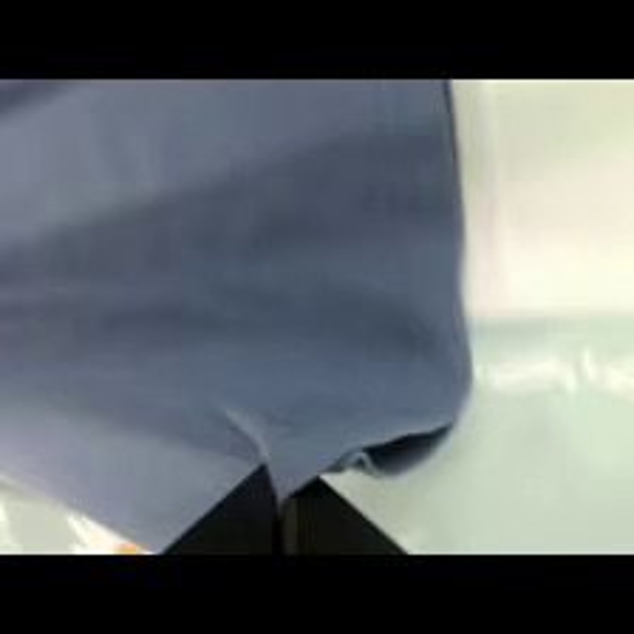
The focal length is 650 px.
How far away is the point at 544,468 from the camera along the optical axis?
0.220 m

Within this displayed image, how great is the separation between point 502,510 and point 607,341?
0.075 metres

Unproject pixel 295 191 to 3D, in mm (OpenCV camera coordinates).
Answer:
(7, -55, 223)

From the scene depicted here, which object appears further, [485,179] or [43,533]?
[43,533]

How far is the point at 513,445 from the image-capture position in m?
0.224

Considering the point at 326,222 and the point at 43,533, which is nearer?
the point at 326,222

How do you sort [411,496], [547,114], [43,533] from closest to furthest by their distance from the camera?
[547,114] < [411,496] < [43,533]

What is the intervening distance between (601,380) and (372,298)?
0.077 meters

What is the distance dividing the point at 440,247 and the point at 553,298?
3.8 centimetres

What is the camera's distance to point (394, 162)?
0.205m

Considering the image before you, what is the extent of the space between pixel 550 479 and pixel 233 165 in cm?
15.4

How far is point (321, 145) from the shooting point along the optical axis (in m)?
0.212

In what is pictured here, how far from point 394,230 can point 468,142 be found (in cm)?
3.5

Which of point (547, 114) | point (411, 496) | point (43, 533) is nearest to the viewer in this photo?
point (547, 114)

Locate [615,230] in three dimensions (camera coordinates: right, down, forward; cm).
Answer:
(9.6, -3.4, 18.3)

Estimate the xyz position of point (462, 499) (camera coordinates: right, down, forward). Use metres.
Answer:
(0.070, 0.055, 0.243)

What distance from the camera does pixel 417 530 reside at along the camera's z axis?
10.24 inches

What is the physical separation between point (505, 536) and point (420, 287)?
0.098 meters

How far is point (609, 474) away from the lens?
0.208m

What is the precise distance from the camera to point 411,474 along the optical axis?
25.2 centimetres

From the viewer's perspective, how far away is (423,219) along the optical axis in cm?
21.0

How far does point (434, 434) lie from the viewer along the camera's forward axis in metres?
0.239
